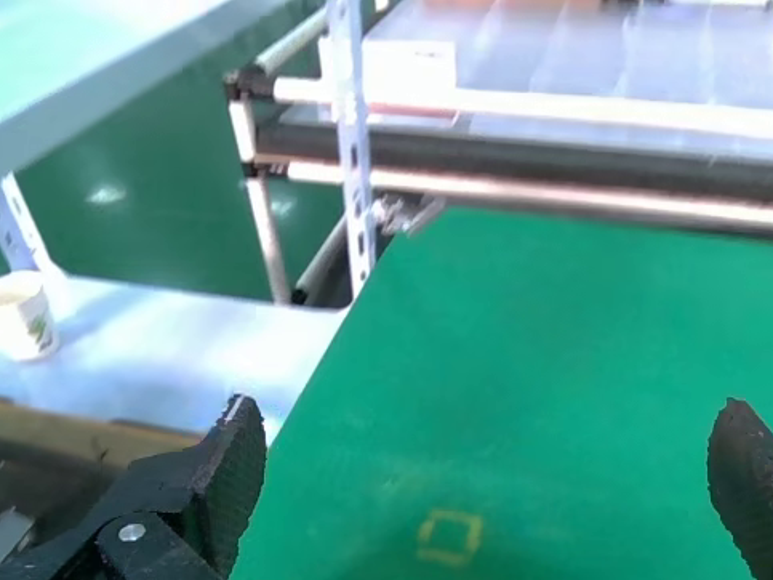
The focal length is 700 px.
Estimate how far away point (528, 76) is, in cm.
106.0
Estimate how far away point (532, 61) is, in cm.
110.6
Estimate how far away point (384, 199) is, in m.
1.036
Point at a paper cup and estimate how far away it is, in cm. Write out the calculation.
Pixel: (10, 303)
Endpoints: (3, 276), (25, 359)
Span in pixels = √((25 - 3)² + (359 - 276)²) = 86 px
Physical span ≈ 9.8 cm
Distance from the camera = focal length · physical span / span in pixels = 700 · 9.8 / 86 = 79.8 cm
